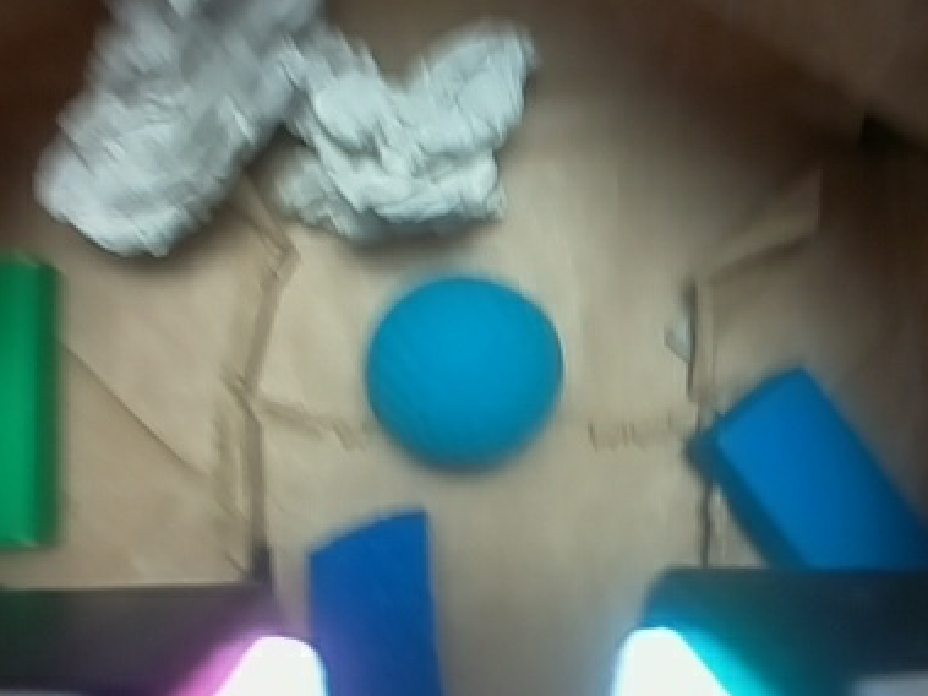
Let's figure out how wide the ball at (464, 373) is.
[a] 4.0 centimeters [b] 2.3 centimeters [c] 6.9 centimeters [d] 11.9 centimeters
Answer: [a]
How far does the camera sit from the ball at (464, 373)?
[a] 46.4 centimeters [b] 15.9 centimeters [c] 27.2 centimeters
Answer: [b]
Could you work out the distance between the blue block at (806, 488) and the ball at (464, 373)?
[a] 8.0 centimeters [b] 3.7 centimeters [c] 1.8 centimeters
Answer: [a]
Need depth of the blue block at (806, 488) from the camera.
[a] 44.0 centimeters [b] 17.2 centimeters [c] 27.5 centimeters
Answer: [b]
